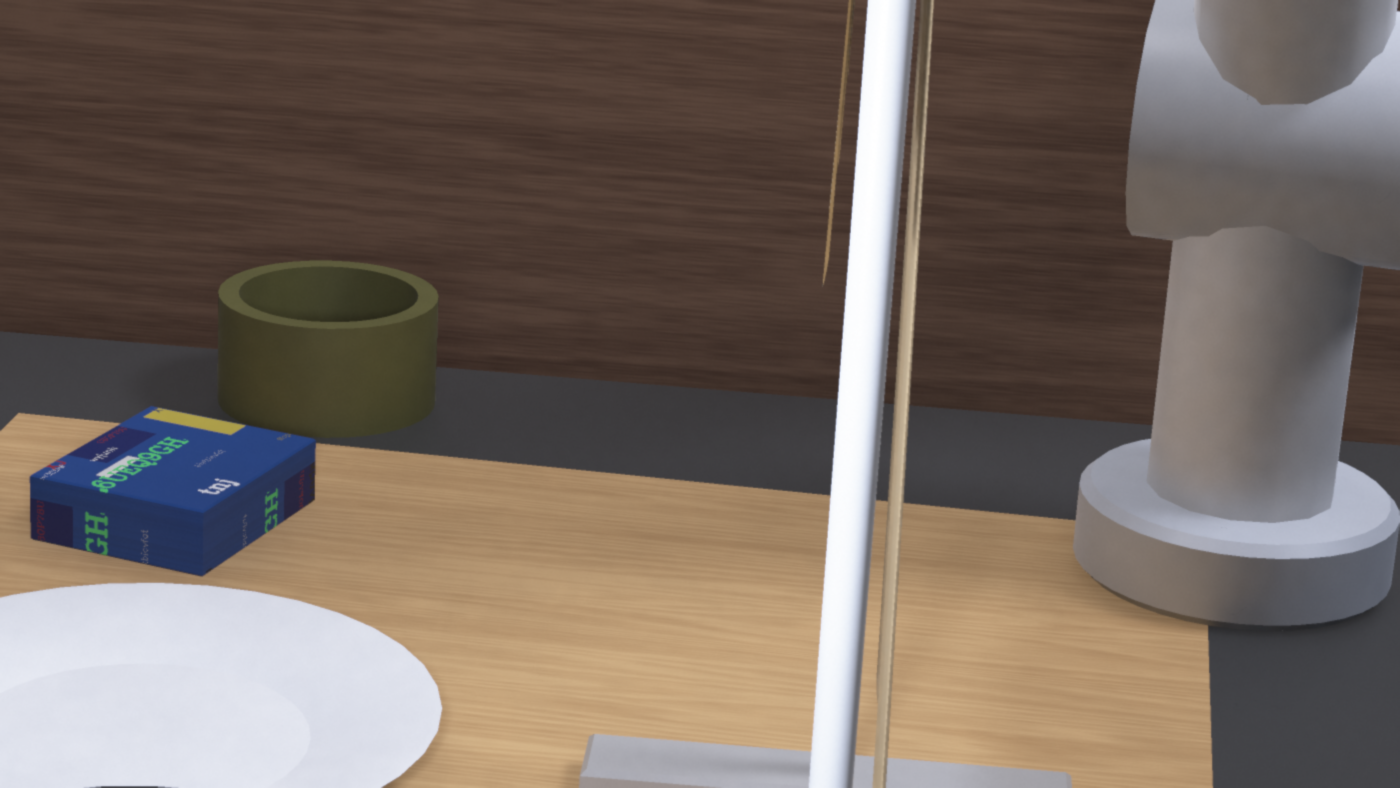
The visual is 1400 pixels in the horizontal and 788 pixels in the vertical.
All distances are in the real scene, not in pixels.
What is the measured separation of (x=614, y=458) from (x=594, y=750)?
0.302m

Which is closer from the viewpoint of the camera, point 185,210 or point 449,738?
point 449,738

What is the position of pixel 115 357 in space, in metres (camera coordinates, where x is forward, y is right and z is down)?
(1.446, -0.258, -0.016)

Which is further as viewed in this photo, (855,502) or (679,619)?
(679,619)

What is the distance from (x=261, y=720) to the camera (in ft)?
3.609

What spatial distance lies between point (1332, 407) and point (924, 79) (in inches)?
21.22

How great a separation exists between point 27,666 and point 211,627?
6.6 centimetres

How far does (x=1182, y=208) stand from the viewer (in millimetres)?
1204

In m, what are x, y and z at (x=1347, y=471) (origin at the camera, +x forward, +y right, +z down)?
(1.297, 0.256, 0.031)

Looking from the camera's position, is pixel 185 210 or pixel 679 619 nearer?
pixel 679 619

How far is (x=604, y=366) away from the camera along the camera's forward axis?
1.736m

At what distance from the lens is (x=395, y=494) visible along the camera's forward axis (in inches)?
51.61

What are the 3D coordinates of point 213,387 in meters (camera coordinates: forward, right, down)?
(1.417, -0.210, -0.003)

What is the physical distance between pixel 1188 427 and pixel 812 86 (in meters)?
0.486

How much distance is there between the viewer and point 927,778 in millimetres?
1069

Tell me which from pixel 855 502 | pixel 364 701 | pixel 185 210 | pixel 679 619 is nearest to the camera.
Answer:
pixel 855 502

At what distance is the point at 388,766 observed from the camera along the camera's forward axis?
104.9 cm

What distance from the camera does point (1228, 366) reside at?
4.012ft

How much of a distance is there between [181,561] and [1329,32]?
462mm

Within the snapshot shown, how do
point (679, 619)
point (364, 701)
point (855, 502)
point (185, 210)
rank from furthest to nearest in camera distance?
point (185, 210), point (679, 619), point (364, 701), point (855, 502)

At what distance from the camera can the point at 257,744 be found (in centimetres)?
108.3

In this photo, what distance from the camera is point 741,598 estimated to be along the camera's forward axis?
123.1 cm

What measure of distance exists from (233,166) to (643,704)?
66.1cm
